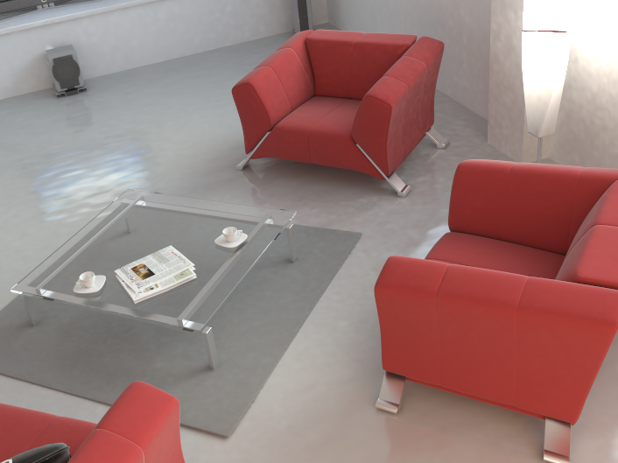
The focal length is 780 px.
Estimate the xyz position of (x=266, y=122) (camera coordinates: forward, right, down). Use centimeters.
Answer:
(515, -28, -72)

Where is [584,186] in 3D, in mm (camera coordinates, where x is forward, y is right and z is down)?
(3547, 1227, -199)

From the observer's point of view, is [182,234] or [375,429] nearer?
[375,429]

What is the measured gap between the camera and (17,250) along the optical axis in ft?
16.0

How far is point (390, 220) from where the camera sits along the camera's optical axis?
4.74 m

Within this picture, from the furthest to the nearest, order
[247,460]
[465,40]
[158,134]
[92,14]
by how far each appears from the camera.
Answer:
1. [92,14]
2. [158,134]
3. [465,40]
4. [247,460]

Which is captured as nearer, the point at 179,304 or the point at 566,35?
the point at 179,304

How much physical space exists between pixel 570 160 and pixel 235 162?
89.3 inches

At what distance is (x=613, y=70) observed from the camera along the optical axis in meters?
4.42

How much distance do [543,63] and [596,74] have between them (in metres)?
0.46

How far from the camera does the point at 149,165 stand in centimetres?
572

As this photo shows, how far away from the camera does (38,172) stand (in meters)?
5.81

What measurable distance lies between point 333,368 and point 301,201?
1611mm

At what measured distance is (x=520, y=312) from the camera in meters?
2.87

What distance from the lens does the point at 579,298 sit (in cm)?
281

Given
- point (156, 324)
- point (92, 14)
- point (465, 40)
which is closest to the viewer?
point (156, 324)

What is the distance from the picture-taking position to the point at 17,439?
2.90 meters

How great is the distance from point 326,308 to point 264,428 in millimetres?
869

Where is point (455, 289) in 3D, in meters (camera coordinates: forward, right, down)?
(3.00, 0.56, 0.22)

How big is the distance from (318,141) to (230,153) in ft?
3.24

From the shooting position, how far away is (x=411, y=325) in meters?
3.20

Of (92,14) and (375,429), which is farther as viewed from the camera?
(92,14)

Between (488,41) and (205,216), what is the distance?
2461 millimetres
